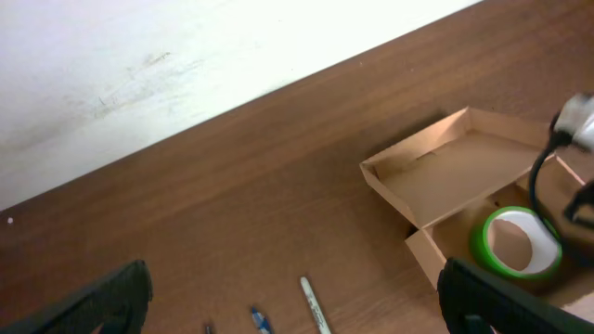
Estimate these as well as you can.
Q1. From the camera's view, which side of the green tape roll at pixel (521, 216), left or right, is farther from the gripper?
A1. right

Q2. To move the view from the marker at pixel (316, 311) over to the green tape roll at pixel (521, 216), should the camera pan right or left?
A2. right

